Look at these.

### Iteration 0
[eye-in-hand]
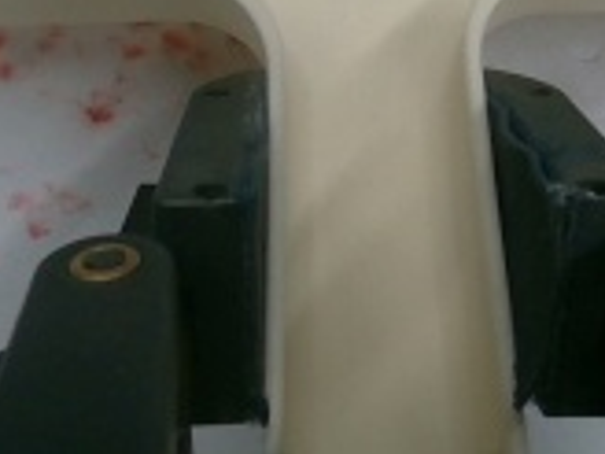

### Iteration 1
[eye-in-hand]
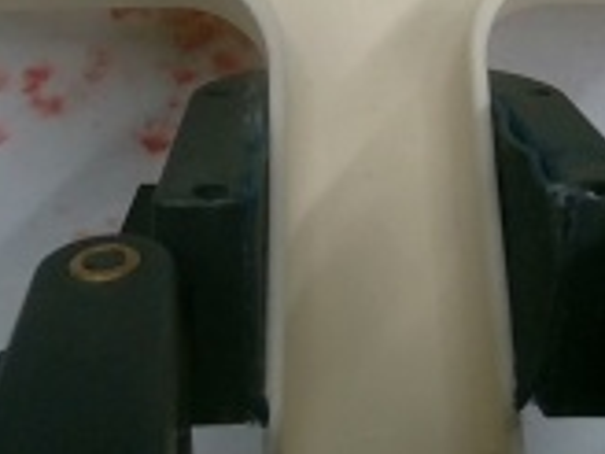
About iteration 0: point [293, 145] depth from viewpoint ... 10.5 cm
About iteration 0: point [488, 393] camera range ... 9.9 cm
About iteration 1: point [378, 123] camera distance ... 10.5 cm
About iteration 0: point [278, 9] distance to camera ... 11.0 cm
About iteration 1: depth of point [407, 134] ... 10.5 cm
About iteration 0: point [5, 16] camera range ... 10.7 cm
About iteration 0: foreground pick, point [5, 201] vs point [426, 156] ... Point [426, 156]
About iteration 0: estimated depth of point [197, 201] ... 7.6 cm
